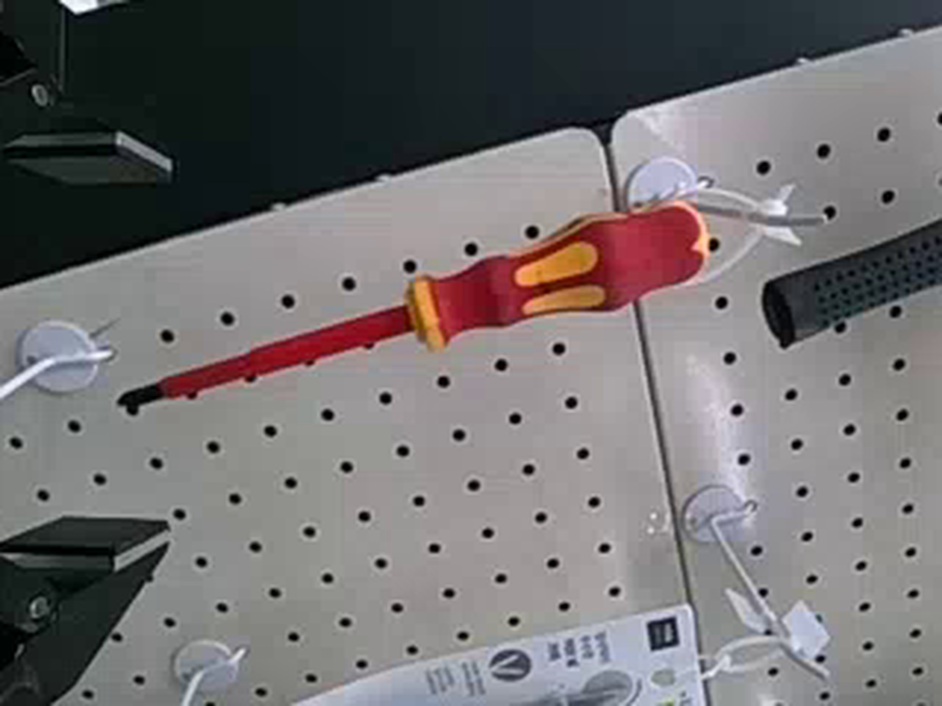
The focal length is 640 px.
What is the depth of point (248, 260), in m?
0.29
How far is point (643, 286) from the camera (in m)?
0.20
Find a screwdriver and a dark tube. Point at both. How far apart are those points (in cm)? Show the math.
Screwdriver: at (563, 275), depth ≈ 20.2 cm
Dark tube: at (931, 257), depth ≈ 22.4 cm
Offset in the image plane ≈ 13.6 cm
Depth offset = 22.4 - 20.2 = 2.2 cm
Straight-line distance = sqrt(offset in the image plane^2 + depth offset^2) = sqrt(13.6^2 + 2.2^2) = 13.8 cm
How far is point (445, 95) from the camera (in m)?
0.29
